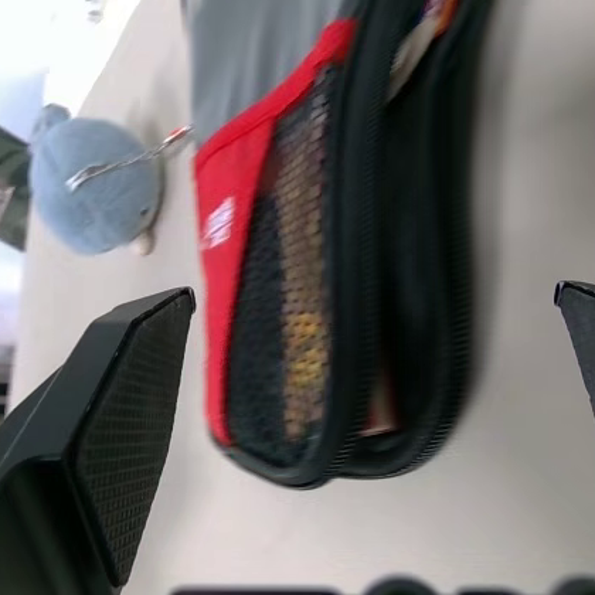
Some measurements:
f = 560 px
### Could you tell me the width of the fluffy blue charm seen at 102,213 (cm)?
7.7 centimetres

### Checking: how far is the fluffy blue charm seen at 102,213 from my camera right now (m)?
0.325 metres

